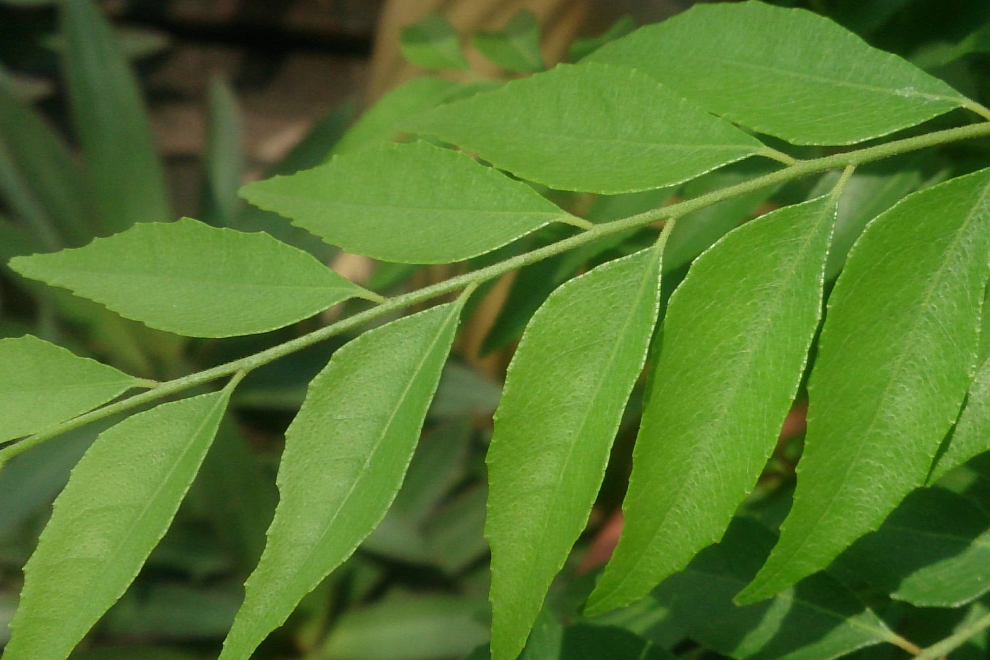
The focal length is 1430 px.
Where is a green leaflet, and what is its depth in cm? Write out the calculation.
Location: (881, 377)
Endpoints: (763, 597), (968, 175)
Size in pixels = √((968 - 763)² + (597 - 175)²) = 469 px
Actual size ≈ 4.4 cm
Distance = focal length × actual size / size in pixels = 1430 × 4.4 / 469 = 13.4 cm
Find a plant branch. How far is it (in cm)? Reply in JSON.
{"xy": [699, 202], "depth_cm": 13.2}
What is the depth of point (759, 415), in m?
0.13
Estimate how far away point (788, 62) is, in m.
0.15
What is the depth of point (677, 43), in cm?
15.3
